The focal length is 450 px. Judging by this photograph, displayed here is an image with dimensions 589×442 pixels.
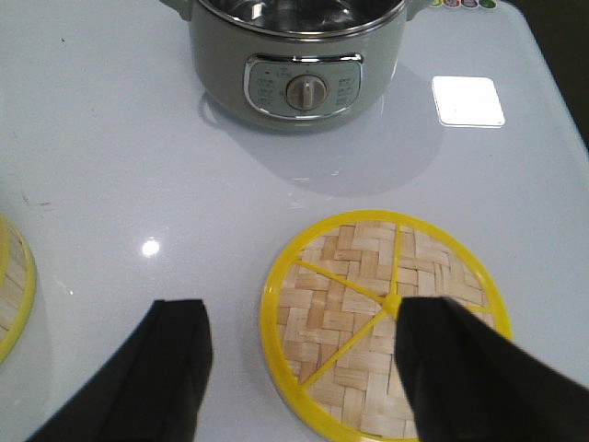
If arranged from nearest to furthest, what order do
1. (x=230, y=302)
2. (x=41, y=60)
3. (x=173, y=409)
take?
(x=173, y=409) → (x=230, y=302) → (x=41, y=60)

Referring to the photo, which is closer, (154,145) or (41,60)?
(154,145)

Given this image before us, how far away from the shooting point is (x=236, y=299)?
1.395ft

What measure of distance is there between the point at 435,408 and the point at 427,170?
462 mm

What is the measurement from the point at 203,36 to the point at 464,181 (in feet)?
1.064

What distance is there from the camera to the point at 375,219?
0.457m

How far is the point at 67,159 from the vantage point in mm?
503

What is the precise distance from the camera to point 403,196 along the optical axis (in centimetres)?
50.1

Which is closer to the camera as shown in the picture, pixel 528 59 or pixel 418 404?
pixel 418 404

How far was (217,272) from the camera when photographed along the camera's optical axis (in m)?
0.439

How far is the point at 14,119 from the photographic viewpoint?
0.531 m

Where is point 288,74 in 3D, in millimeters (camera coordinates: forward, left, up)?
(440, 3, 132)

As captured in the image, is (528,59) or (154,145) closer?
(154,145)

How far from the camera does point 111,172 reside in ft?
1.630

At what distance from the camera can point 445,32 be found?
0.667 metres

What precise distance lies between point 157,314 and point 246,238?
0.362 metres

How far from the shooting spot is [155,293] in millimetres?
424

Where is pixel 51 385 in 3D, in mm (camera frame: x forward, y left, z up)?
(376, 198, -144)

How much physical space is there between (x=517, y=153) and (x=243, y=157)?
12.82 inches

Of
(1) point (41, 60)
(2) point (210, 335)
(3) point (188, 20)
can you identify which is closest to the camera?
(2) point (210, 335)

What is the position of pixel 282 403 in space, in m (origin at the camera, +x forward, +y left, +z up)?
(0.378, 0.008, -0.160)

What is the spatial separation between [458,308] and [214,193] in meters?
0.408

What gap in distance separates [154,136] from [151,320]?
1.521 feet
